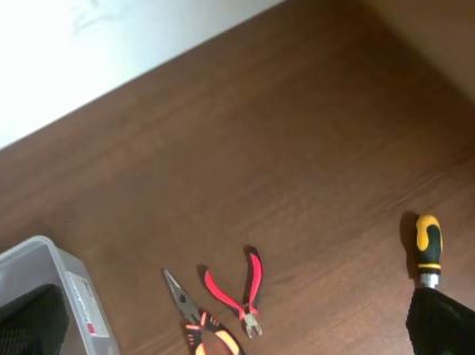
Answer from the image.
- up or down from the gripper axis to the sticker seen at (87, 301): Down.
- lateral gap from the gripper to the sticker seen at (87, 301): 17.6 centimetres to the left.
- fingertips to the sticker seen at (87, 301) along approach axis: 24.3 centimetres.
